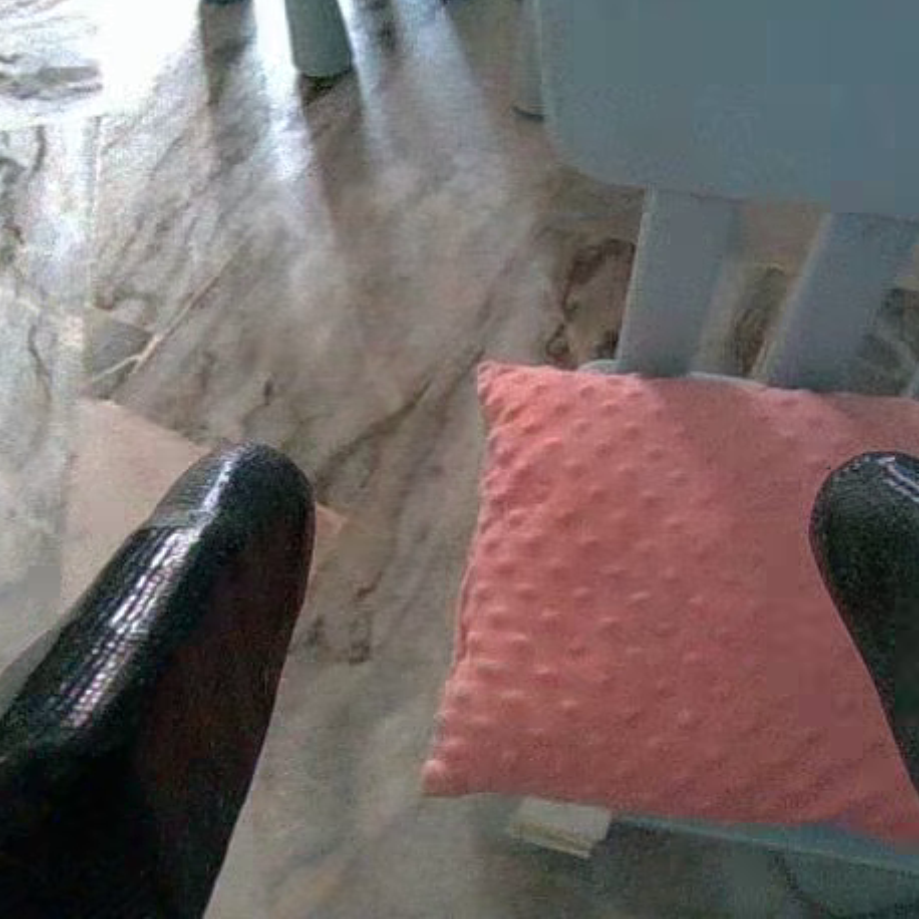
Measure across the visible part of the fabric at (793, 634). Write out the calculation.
Physical size ≈ 21.4 cm
Edges: (773, 824), (819, 395)
Apparent size = √((819 − 773)² + (824 − 395)²) = 431 px
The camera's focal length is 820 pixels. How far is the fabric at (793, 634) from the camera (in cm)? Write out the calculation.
Depth = focal length × physical size / apparent size = 820 × 21.4 / 431 = 40.7 cm
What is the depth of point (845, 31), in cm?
29.4
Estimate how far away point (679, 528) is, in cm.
40.0
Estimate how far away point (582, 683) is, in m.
0.378
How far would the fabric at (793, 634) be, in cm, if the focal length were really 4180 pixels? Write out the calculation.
Depth = focal length × physical size / apparent size = 4180 × 21.4 / 431 = 207.5 cm
